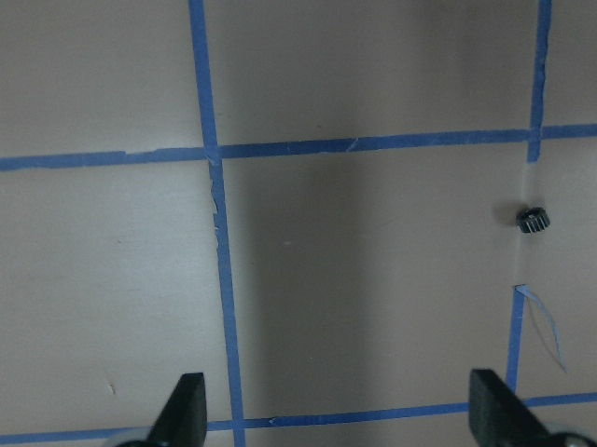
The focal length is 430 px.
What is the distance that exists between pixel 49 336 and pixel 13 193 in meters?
0.116

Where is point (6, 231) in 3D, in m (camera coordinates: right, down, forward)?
(-0.218, 0.005, 0.320)

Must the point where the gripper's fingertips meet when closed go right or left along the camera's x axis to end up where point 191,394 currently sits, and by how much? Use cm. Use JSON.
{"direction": "left", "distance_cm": 4.5}

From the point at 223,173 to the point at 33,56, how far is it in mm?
148

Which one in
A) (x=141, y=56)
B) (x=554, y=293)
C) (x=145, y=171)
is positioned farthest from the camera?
(x=554, y=293)

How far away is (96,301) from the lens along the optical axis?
1.109 feet

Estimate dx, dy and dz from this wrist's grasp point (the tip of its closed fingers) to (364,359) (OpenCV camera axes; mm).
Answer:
(41, 56, 203)

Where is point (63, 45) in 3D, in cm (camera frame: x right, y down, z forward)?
(-15.9, -12.1, 29.0)

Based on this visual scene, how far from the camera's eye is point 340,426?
380mm

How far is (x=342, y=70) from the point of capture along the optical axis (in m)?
0.301

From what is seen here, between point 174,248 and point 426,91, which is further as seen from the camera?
point 174,248

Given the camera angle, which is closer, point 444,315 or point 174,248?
point 174,248

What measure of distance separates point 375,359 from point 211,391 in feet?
0.461

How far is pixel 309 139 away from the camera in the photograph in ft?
1.026

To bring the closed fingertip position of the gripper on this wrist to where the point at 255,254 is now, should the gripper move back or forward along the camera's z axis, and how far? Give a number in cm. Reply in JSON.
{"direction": "forward", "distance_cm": 17.4}

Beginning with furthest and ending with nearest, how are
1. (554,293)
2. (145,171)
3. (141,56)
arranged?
(554,293)
(145,171)
(141,56)

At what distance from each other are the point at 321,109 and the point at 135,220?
160 mm

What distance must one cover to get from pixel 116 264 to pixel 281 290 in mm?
128

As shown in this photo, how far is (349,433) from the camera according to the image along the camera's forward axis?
0.382 m

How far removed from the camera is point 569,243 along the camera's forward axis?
0.344m

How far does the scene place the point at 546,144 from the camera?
1.060 feet

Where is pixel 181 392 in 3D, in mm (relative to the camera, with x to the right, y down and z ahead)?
(-36, 51, 131)

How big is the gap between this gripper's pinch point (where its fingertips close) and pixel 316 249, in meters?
0.180

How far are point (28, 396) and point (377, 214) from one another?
0.320 meters

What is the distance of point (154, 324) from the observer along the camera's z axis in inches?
13.62

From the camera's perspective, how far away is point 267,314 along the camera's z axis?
34.8 centimetres

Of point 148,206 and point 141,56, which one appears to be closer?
point 141,56
